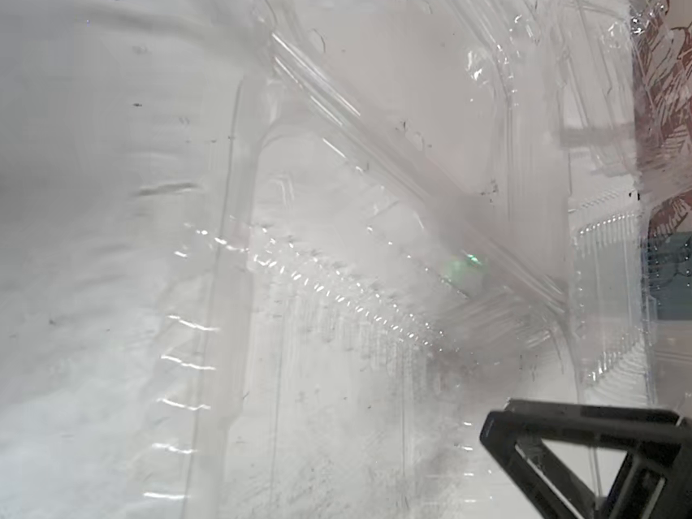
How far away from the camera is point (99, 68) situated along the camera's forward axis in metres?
0.167

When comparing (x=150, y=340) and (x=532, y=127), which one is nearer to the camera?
(x=150, y=340)

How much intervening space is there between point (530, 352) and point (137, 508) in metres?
0.259

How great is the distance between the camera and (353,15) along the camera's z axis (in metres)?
0.244

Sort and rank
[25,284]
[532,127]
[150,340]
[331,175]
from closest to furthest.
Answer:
1. [25,284]
2. [150,340]
3. [331,175]
4. [532,127]

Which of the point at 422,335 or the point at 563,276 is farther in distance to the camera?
the point at 563,276

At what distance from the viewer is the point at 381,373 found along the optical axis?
24.2 centimetres

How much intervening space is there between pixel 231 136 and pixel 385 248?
0.085 m

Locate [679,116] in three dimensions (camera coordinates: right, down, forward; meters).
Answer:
(0.328, -0.129, 0.537)

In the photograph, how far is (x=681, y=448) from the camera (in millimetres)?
181

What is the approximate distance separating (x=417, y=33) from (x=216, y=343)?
173 millimetres

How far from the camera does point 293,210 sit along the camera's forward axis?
212 mm

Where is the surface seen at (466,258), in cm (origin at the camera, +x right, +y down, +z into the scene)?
(6.6, 0.1, 29.5)

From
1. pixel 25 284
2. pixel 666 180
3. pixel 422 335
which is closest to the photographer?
pixel 25 284

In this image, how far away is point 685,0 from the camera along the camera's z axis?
52.9 centimetres

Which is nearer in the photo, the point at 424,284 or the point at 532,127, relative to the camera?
the point at 424,284

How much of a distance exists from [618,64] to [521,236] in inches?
9.07

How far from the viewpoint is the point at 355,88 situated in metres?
0.242

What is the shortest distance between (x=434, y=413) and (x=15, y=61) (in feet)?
0.690

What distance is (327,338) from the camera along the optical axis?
220mm

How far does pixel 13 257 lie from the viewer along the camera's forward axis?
0.146 meters

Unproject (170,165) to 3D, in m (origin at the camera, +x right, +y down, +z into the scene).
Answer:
(-0.054, -0.026, 0.179)

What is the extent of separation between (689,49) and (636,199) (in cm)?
14.9
